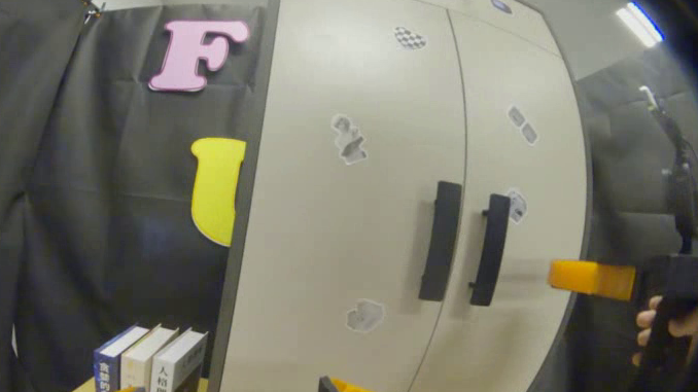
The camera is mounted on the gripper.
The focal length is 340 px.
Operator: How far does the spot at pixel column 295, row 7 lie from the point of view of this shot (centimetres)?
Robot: Approximately 41.7 centimetres
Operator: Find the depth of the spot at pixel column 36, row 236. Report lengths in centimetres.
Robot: Approximately 63.5 centimetres
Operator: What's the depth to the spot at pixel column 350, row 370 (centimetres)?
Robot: Approximately 38.0 centimetres
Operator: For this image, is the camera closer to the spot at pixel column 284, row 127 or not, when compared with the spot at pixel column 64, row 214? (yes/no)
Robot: Yes
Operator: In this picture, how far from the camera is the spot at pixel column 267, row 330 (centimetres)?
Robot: Approximately 36.6 centimetres
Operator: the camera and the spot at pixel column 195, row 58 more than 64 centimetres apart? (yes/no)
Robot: Yes
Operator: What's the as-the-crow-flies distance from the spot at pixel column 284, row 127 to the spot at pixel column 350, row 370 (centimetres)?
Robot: Approximately 36.4 centimetres
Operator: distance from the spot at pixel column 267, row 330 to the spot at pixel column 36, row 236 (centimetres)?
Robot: Approximately 85.4 centimetres
